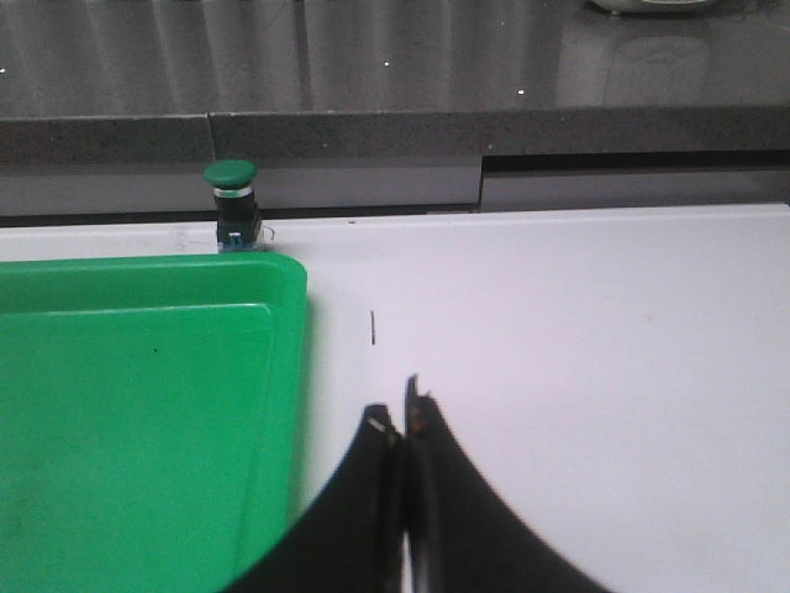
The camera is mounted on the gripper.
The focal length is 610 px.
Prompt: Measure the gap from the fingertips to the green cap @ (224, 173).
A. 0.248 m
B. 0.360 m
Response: B.

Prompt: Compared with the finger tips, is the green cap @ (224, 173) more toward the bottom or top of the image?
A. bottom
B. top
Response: B.

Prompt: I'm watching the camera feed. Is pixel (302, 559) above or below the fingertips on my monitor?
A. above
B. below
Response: B.

